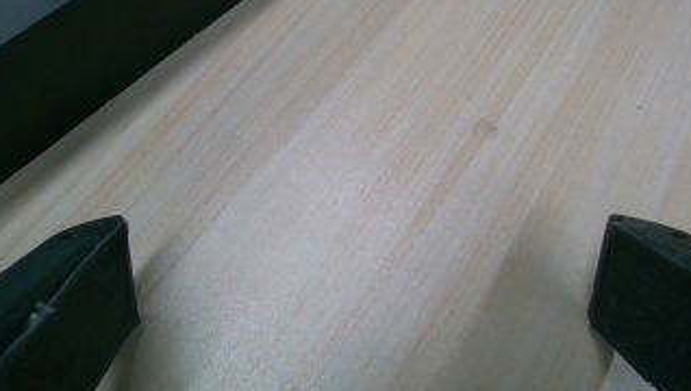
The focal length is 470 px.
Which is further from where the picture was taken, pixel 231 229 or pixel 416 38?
pixel 416 38

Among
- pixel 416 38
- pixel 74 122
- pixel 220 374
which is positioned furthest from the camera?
pixel 416 38

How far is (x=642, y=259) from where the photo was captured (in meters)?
0.076

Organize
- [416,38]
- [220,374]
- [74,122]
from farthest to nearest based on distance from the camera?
[416,38]
[74,122]
[220,374]

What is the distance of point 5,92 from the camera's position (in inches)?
3.68

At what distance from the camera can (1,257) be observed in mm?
96

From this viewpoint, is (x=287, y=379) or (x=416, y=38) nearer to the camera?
(x=287, y=379)

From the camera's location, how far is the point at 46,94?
0.332 feet

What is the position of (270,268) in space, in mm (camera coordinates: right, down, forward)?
(-16, 16, 100)

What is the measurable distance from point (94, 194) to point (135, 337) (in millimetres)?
36

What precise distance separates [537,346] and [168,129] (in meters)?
0.097

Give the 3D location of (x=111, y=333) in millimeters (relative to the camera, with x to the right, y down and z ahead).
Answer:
(-37, 22, 72)

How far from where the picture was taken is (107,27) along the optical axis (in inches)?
4.13

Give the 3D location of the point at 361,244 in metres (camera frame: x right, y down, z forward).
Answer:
(0.003, 0.011, 0.104)

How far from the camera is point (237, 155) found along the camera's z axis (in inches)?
4.42

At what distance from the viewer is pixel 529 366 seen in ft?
0.311

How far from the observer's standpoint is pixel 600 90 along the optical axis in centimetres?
12.9

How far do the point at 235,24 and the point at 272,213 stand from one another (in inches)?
2.37

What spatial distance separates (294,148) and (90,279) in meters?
0.060

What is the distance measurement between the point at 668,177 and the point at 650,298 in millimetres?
57

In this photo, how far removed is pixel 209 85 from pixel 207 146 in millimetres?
19

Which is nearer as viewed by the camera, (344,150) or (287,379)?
(287,379)

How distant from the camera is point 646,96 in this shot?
12.9 cm
